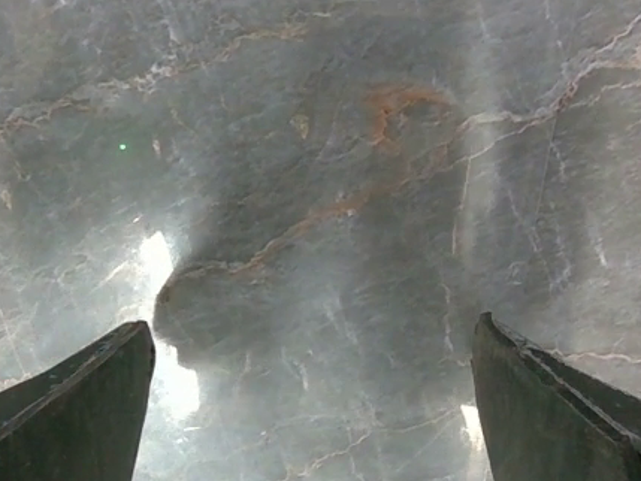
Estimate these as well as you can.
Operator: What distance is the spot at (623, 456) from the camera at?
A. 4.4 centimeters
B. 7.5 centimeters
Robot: B
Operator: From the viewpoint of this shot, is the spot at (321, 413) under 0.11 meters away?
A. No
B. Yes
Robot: A
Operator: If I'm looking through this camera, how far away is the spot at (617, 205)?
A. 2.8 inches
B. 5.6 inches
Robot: B
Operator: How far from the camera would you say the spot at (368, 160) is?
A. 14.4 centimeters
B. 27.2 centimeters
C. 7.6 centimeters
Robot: A
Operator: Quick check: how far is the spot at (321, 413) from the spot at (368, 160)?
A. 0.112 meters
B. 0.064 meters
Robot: B
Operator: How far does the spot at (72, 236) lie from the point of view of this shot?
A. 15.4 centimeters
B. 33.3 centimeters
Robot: A
